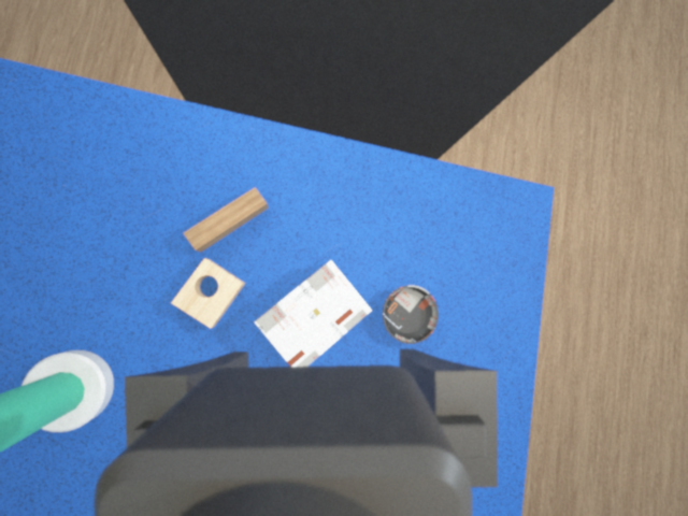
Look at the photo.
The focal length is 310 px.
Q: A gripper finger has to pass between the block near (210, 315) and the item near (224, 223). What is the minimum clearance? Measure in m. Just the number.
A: 0.014
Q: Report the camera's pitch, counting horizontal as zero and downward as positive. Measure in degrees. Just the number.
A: 80
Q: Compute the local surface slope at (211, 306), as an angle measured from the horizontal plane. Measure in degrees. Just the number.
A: 0
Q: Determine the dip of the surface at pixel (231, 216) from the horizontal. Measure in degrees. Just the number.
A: 0
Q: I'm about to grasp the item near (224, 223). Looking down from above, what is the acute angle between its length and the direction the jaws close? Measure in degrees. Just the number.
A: 35
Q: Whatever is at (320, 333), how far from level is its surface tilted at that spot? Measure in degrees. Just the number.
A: 0
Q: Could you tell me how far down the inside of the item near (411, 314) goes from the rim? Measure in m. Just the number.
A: 0.015
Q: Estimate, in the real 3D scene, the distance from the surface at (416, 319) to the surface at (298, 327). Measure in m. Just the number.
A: 0.172
